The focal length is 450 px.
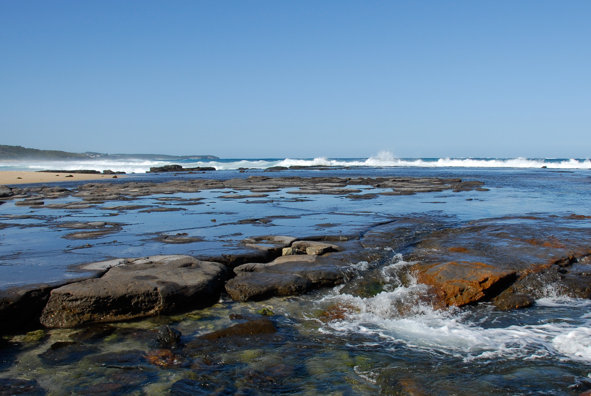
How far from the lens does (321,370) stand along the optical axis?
405cm

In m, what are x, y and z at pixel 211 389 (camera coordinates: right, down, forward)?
(-0.70, 1.61, 3.75)

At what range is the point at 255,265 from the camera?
7.14 metres

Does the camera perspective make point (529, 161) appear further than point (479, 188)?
Yes

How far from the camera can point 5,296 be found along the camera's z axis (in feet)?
17.6

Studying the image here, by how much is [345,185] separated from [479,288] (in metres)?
20.5

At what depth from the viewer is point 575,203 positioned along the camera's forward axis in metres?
15.4

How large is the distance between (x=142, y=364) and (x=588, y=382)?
3.95m

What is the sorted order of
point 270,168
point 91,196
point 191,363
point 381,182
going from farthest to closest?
point 270,168, point 381,182, point 91,196, point 191,363

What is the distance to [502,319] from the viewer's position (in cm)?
526

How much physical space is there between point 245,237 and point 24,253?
3887mm

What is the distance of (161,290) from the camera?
18.5 feet

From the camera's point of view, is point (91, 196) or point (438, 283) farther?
point (91, 196)

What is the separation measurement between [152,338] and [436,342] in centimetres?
305

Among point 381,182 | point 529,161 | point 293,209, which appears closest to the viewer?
point 293,209

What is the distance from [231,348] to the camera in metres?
4.58

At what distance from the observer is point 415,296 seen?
5897 millimetres

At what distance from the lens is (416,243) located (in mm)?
8677

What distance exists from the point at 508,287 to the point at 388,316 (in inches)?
75.5

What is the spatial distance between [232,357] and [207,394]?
2.26 feet

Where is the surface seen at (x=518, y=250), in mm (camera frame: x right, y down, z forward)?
(3847, 906, 7433)

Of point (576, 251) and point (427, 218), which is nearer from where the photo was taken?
point (576, 251)

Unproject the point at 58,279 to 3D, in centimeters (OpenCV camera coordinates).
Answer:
(-311, 109, 611)
